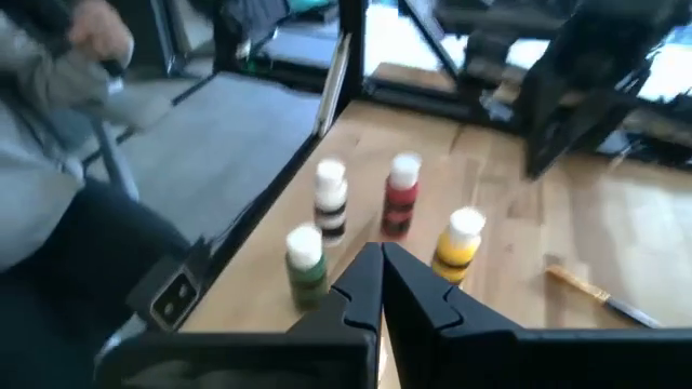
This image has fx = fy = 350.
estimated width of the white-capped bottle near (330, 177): 3.1 cm.
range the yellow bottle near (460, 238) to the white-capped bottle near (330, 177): 12.5 cm.
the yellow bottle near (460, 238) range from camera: 28.5 cm.
